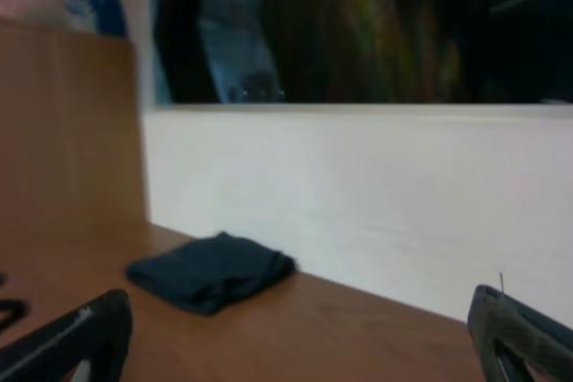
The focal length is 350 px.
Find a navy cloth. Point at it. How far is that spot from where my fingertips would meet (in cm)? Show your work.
Where the fingertips would meet: pixel (296, 316), depth ≈ 9.5 cm
Navy cloth: pixel (209, 274), depth ≈ 67.7 cm
Forward = object depth - fingertip depth = 67.7 - 9.5 = 58.2 cm
Right of the fingertips ≈ -17.2 cm
Down from the fingertips ≈ 13.2 cm
Straight-line distance = √(forward² + right² + down²) = √(58.2² + (-17.2)² + 13.2²) = 62.1 cm
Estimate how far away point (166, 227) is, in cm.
106.2
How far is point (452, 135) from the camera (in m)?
0.560
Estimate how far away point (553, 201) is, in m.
0.493
